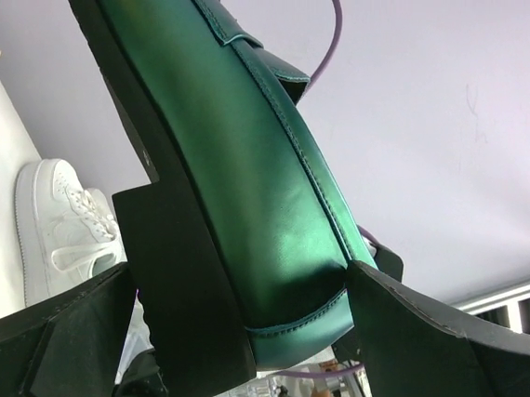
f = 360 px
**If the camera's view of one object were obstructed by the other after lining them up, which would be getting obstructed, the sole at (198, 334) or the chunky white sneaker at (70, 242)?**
the chunky white sneaker

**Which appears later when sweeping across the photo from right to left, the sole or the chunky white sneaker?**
the chunky white sneaker

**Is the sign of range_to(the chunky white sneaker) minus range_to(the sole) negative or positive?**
positive

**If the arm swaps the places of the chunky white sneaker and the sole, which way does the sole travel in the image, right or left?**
left

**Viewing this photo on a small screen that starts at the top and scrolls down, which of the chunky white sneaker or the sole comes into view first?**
the chunky white sneaker

